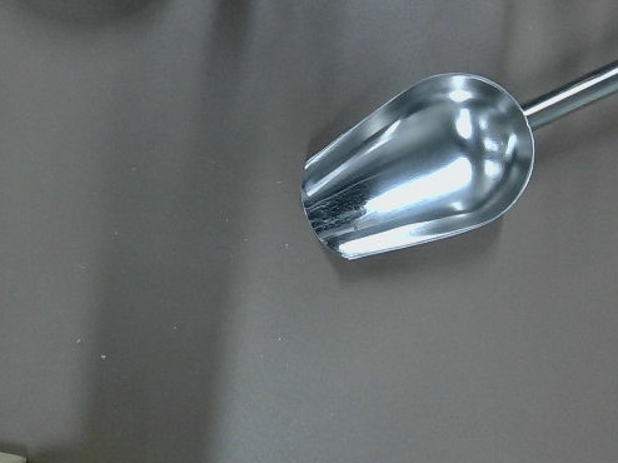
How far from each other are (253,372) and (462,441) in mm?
148

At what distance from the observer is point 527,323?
0.393 m

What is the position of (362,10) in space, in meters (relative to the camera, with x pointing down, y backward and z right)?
(-0.152, -0.399, 0.037)

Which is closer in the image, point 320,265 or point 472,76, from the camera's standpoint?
point 472,76

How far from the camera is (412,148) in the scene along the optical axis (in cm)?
36.9

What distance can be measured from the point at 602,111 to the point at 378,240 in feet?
0.600

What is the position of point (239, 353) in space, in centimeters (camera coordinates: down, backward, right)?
(8.2, -39.0, -4.7)

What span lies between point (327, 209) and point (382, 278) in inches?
2.41

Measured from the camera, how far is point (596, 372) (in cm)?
39.3

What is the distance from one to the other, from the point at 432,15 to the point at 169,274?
253 mm

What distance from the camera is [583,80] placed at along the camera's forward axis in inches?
13.80

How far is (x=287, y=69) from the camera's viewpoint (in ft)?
1.302

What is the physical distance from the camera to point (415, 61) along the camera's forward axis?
39.8 cm

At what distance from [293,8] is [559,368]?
306mm

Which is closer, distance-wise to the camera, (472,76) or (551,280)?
(472,76)

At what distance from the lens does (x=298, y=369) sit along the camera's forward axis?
39.1cm

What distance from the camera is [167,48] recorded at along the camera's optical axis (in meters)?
0.396

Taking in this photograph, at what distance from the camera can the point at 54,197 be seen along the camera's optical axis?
392 mm

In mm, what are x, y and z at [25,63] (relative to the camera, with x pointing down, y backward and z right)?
(-115, -395, -193)

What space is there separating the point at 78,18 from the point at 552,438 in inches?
17.00

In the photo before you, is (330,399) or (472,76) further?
(330,399)
